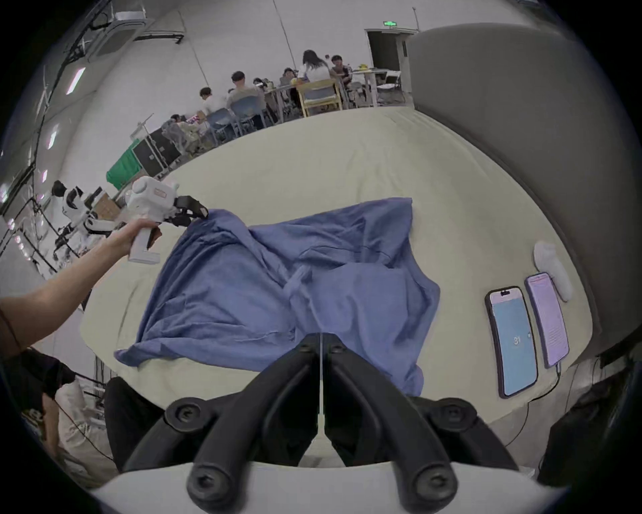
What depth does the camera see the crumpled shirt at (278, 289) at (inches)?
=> 11.3
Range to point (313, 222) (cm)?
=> 35.8
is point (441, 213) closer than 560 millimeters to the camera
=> yes
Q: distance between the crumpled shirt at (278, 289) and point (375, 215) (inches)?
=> 8.0
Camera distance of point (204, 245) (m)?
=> 0.391
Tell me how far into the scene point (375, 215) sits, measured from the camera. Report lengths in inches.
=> 12.3
